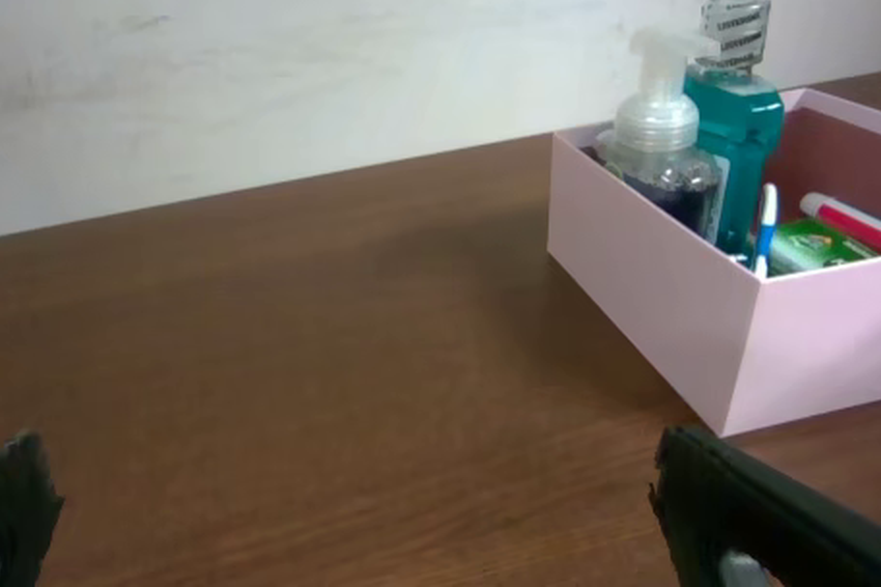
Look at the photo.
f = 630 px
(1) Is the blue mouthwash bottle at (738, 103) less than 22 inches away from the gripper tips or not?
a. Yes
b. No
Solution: a
